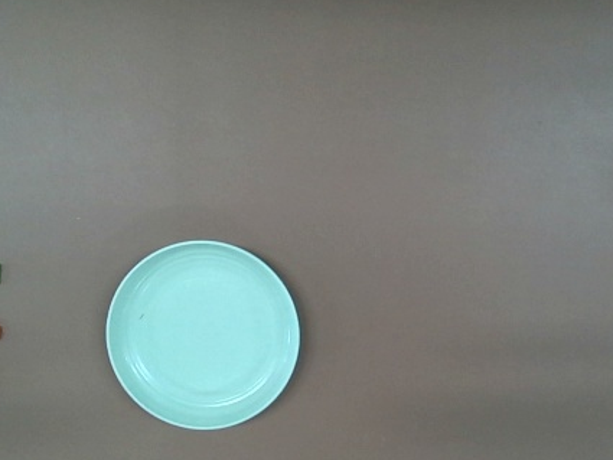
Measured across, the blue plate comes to 199 millimetres.
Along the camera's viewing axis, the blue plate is 591 millimetres out.
